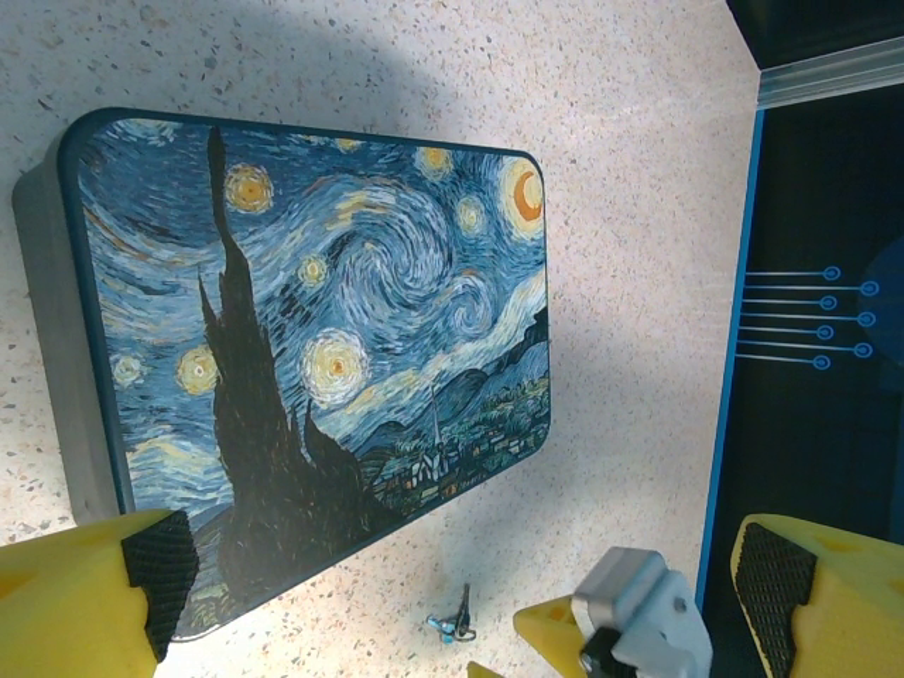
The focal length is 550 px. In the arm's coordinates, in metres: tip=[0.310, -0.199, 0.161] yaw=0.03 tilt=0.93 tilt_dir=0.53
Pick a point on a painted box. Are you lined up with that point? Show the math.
Painted box: at (311, 325)
Spot straight below the gripper: (240, 455)
Error right in the image ≈ 0.021 m
Error up in the image ≈ 0.033 m
Image right, in the arm's axes = (cos(yaw), sin(yaw)) = (cos(0.03), sin(0.03)) = (1.000, 0.030)
Image up, in the arm's axes = (-sin(yaw), cos(yaw)) = (-0.030, 1.000)
Move = error right × image right + error up × image up = 0.021 × (1.000, 0.030) + 0.033 × (-0.030, 1.000) = (0.020, 0.034) m
Goal = tip + move = (0.310, -0.199) + (0.020, 0.034) = (0.330, -0.165) m
Length of the move = √(0.020² + 0.034²) = 0.039 m
Lined up (within 0.02 m)? 0.039 ≥ 0.02, so no
